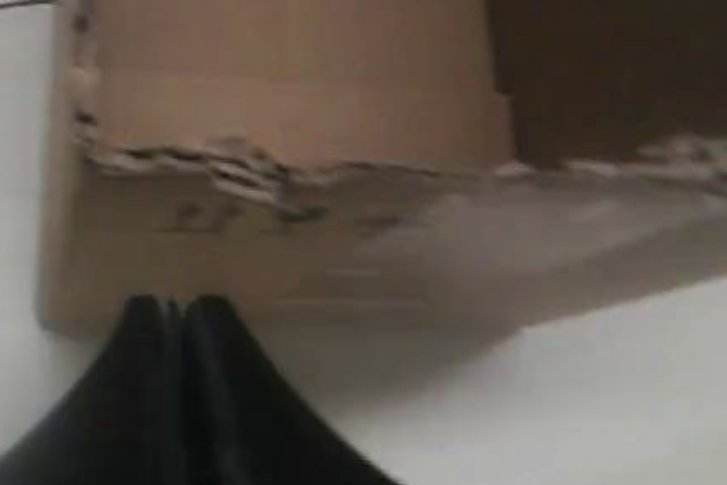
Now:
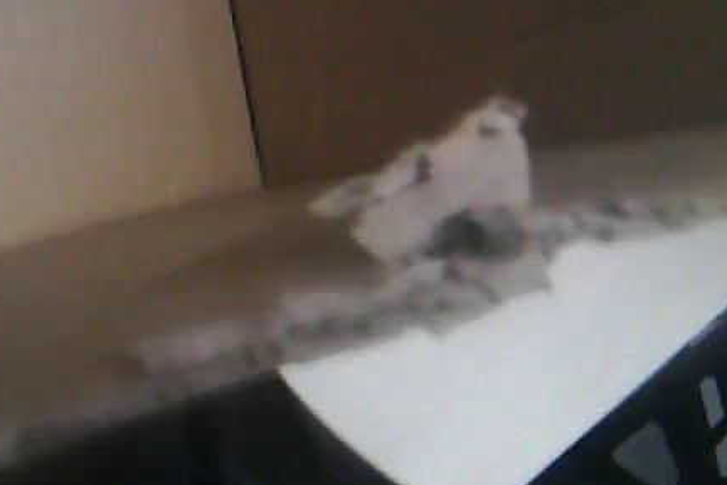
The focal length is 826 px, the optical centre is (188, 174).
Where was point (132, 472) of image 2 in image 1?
on the gripper
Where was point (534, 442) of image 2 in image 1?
out of view
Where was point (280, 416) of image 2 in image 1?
on the gripper
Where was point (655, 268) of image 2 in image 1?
out of view
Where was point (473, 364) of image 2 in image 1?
out of view
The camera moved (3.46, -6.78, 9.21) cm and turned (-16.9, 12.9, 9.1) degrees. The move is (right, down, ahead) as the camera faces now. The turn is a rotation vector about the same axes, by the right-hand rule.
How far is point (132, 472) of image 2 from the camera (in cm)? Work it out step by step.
Same point in image 1: it moves with the camera, so can't triangulate
Depth by eye ≈ 7.1 cm
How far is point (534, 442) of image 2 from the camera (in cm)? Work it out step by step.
Same point in image 1: out of view, so can't triangulate
Depth by eye ≈ 31.4 cm
